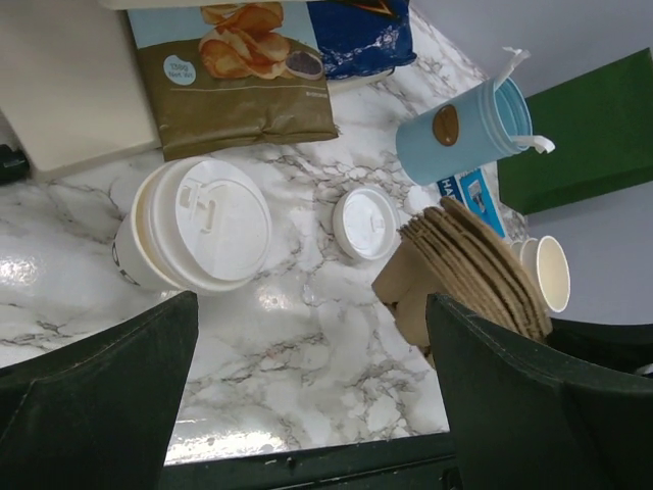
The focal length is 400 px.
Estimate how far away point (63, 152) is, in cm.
28.3
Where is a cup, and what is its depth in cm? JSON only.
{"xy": [543, 257], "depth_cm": 45.6}
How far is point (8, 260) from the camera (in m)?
0.275
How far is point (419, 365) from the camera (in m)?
0.545
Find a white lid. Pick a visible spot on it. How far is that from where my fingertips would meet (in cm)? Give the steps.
Where the fingertips would meet: at (312, 300), depth ≈ 14.9 cm
White lid: at (365, 218), depth ≈ 48.9 cm
Ahead = object depth - fingertip depth = 48.9 - 14.9 = 34.0 cm
Right of the fingertips ≈ 5.1 cm
Down from the fingertips ≈ -5.6 cm
Straight-line distance = √(ahead² + right² + down²) = √(34.0² + 5.1² + (-5.6)²) = 34.8 cm
